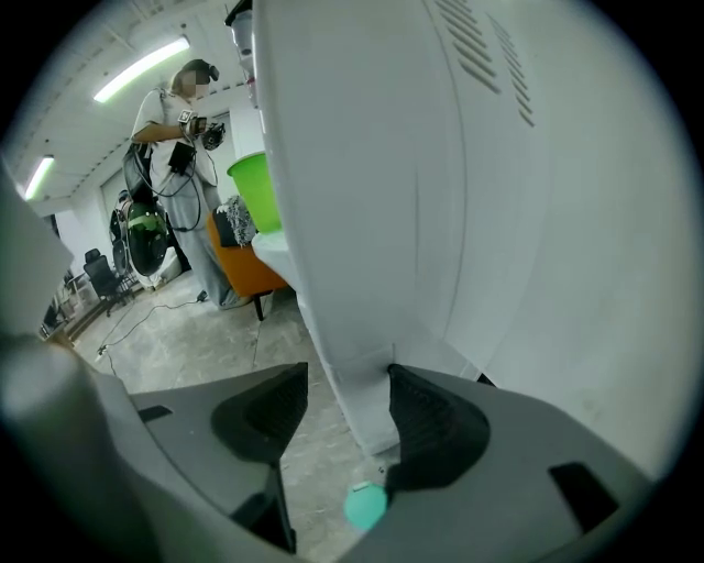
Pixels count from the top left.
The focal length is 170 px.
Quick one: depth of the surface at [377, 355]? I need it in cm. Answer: approx. 8.8cm
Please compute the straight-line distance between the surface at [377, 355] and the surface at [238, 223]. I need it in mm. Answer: approx. 659mm
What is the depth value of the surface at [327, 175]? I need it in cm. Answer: approx. 4.1cm
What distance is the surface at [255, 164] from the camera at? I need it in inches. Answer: approx. 4.8in
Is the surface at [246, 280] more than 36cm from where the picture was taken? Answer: yes
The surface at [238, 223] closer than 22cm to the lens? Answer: no
